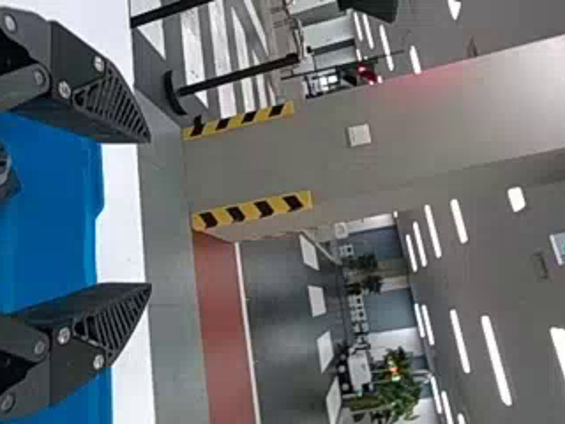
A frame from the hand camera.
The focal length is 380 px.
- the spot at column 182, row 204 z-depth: 2468 mm
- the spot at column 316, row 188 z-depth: 2358 mm
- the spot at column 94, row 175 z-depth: 340 mm
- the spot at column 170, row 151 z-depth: 2445 mm
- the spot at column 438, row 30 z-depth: 5255 mm
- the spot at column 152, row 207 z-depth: 2088 mm
